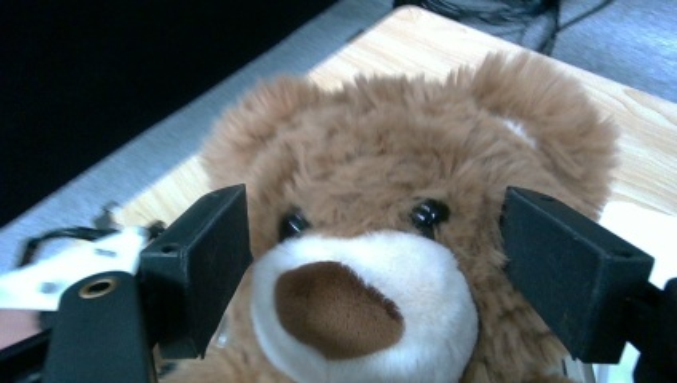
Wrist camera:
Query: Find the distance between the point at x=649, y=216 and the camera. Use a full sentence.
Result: The point at x=649, y=216 is at a depth of 0.283 m.
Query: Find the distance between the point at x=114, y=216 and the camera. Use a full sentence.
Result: The point at x=114, y=216 is at a depth of 0.404 m.
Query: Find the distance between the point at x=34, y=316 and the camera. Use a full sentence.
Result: The point at x=34, y=316 is at a depth of 0.207 m.
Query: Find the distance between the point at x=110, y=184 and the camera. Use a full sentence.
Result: The point at x=110, y=184 is at a depth of 1.222 m.
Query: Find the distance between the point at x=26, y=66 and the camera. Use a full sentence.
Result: The point at x=26, y=66 is at a depth of 0.854 m.
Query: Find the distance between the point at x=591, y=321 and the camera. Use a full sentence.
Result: The point at x=591, y=321 is at a depth of 0.065 m.
